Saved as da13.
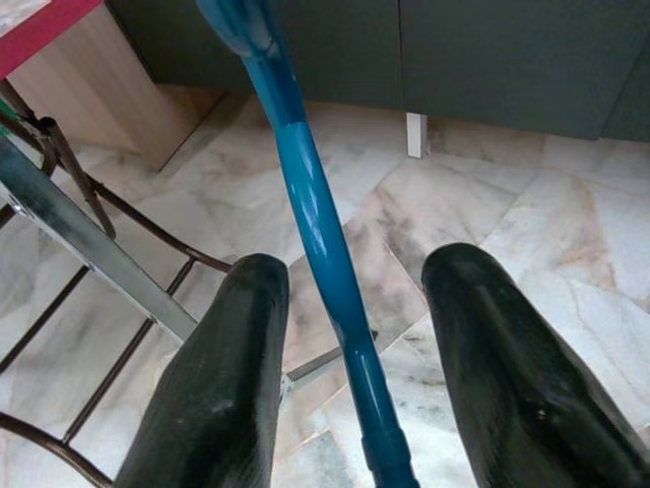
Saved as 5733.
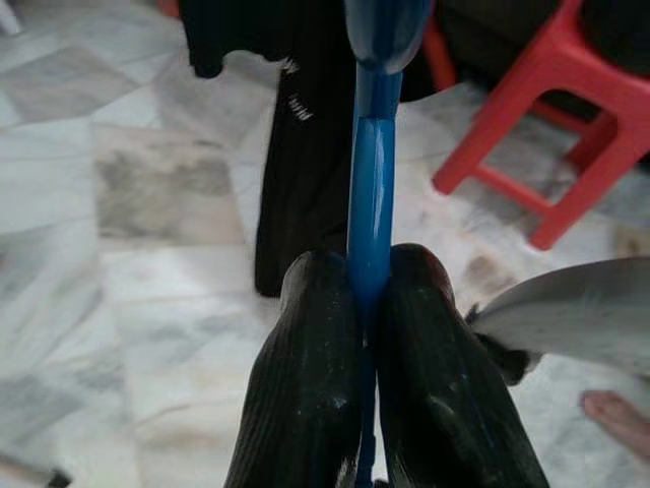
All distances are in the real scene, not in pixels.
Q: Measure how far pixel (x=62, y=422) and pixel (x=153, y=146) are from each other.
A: about 626 mm
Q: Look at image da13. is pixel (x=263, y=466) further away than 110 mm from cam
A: no
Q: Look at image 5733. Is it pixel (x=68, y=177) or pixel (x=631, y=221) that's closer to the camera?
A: pixel (x=68, y=177)
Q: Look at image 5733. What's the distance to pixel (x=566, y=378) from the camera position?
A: about 910 mm
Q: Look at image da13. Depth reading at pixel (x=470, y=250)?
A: about 93 mm
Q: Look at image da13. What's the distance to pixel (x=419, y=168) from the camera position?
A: about 1063 mm
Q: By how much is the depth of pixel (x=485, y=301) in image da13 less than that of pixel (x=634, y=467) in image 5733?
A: 777 mm
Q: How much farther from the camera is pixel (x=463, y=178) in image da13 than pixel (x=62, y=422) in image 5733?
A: 279 mm
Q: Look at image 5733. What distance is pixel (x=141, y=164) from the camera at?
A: about 986 mm
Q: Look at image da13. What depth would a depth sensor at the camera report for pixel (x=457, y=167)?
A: about 1040 mm
